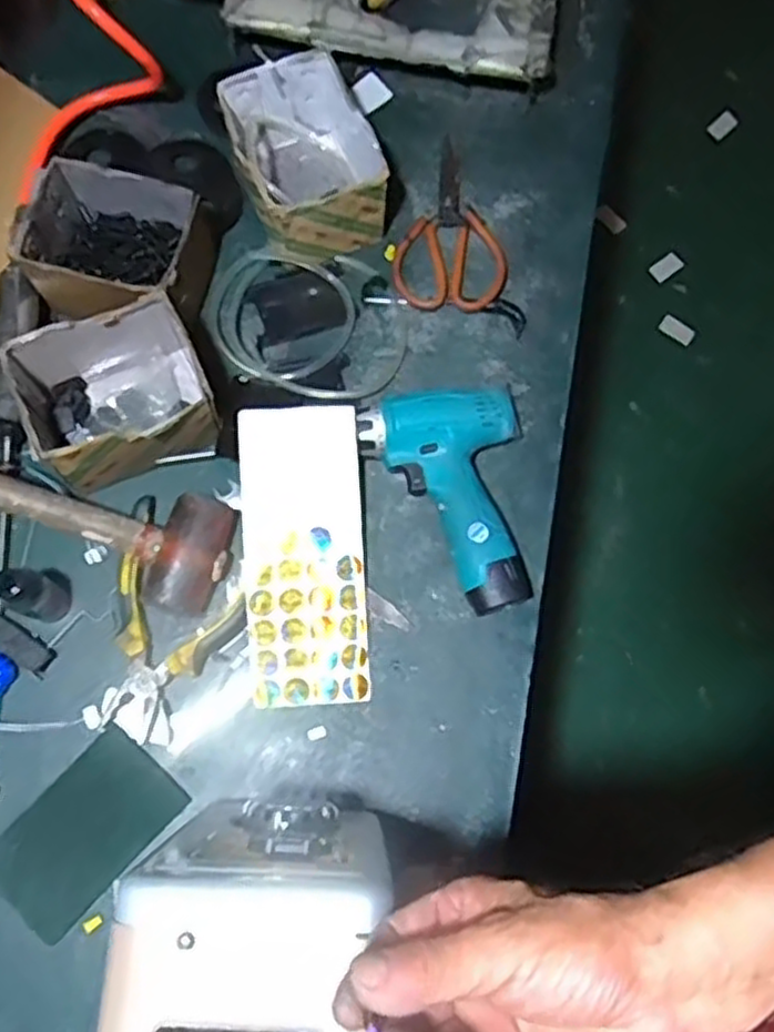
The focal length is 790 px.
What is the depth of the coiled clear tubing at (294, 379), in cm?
72.6
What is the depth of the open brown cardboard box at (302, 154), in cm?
72.4
